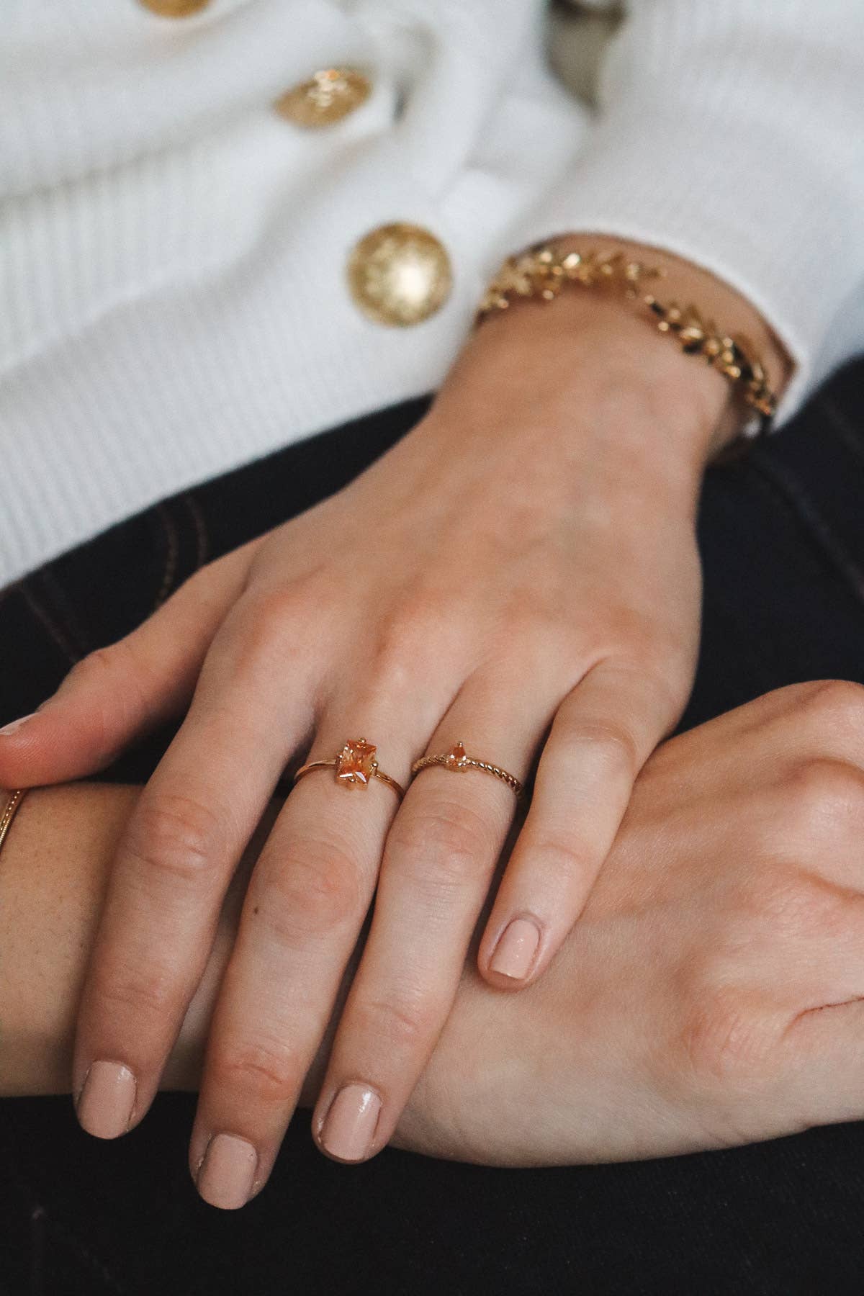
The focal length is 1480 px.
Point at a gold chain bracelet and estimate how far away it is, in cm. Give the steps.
Position in the image: (667, 317)
Endpoints: (509, 257), (776, 397)
Size in pixels = √((776 − 509)² + (397 − 257)²) = 301 px
Real size ≈ 6.2 cm
Depth = focal length × real size ÷ size in pixels = 1480 × 6.2 ÷ 301 = 30.5 cm
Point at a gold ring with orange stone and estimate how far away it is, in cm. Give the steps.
Position in the image: (469, 764)
Endpoints: (421, 756), (523, 785)
Size in pixels = √((523 − 421)² + (785 − 756)²) = 106 px
Real size ≈ 1.7 cm
Depth = focal length × real size ÷ size in pixels = 1480 × 1.7 ÷ 106 = 23.7 cm
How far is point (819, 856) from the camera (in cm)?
22.3
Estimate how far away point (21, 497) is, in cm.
27.6
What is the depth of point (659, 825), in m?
0.234
